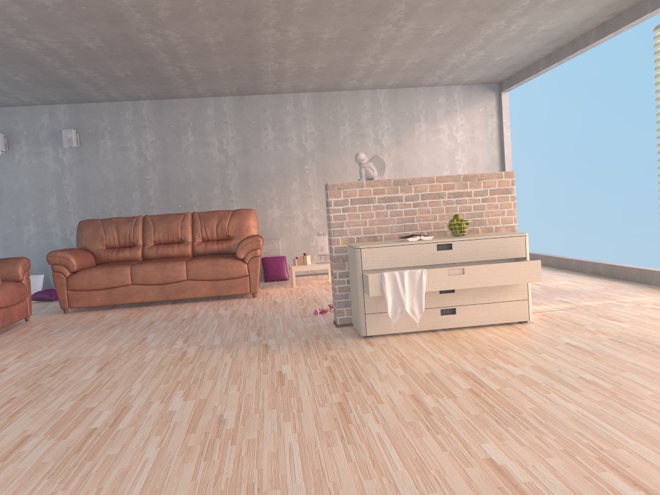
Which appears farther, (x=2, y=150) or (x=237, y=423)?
(x=2, y=150)

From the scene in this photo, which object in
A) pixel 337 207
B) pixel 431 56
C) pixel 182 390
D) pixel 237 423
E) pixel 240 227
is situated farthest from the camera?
pixel 240 227

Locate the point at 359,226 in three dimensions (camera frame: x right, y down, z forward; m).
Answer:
(0.22, -0.15, 4.17)

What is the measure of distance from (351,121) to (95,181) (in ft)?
11.4

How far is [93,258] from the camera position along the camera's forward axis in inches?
253

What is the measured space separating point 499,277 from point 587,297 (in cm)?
153

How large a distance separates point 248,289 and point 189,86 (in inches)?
105

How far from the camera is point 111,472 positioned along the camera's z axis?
1977mm

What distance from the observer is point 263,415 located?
8.02 ft

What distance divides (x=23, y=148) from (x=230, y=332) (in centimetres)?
481

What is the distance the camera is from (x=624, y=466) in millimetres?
1765

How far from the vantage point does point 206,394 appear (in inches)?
110

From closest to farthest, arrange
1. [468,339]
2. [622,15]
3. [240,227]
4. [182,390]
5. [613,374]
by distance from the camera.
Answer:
[613,374] → [182,390] → [468,339] → [622,15] → [240,227]

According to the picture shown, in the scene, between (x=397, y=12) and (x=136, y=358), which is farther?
(x=397, y=12)

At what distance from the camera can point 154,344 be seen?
4047 mm

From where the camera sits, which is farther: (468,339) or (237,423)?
(468,339)

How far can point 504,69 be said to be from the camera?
7.13m

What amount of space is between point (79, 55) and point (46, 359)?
3008 millimetres

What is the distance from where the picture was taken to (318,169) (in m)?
7.76

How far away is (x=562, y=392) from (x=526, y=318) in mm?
1450

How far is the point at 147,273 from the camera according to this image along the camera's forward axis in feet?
19.3

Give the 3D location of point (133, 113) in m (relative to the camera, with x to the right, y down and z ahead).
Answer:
(-2.57, -1.75, 7.46)

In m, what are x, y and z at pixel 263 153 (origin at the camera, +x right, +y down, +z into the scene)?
(-0.89, -1.26, 7.67)
